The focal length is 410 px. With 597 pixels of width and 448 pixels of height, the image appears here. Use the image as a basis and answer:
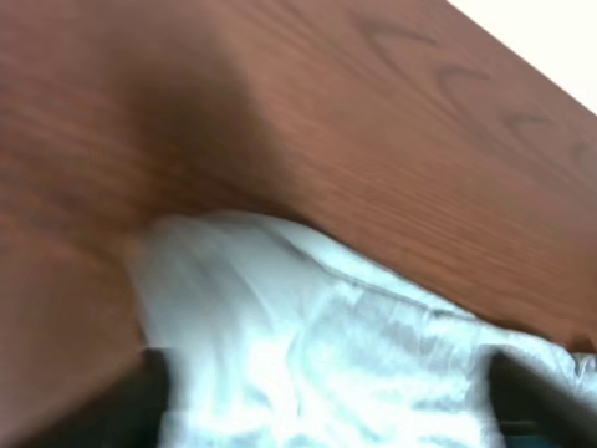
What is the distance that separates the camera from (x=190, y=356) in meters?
0.221

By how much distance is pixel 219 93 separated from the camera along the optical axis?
0.871ft

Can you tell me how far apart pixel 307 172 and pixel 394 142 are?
94 millimetres

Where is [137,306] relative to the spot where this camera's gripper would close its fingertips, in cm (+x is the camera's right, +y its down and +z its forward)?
(-9.0, 0.9, 12.2)

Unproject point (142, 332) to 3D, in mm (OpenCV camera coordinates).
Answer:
(-80, 56, 215)

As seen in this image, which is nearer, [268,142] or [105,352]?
[105,352]

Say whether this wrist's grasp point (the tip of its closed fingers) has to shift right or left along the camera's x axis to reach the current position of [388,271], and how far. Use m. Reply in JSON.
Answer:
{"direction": "right", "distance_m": 0.061}

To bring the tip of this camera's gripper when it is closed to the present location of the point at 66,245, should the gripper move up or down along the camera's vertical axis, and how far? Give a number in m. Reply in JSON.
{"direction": "up", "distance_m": 0.023}

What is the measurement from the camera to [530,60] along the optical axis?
0.469 m

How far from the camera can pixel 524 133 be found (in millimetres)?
435

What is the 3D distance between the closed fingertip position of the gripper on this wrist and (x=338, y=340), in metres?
0.177

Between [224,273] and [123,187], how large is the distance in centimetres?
7.2

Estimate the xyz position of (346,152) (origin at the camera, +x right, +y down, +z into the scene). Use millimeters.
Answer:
(37, -54, 306)

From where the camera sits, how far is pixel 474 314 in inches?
13.22

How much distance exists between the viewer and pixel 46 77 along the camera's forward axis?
22.0cm

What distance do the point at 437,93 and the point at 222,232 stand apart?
0.834ft

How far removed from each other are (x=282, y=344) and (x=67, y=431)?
0.617 ft

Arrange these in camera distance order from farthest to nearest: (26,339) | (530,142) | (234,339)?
(530,142)
(234,339)
(26,339)

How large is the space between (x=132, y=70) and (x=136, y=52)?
0.012m

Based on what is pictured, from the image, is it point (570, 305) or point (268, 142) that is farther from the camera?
point (570, 305)

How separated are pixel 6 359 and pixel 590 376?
0.494m

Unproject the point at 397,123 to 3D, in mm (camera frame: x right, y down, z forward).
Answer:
(85, -86, 340)

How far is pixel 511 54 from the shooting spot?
45.9 centimetres

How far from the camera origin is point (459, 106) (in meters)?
0.387

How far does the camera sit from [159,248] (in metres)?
0.228

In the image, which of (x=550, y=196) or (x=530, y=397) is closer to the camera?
(x=530, y=397)

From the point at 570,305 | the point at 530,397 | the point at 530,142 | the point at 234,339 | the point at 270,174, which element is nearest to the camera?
the point at 530,397
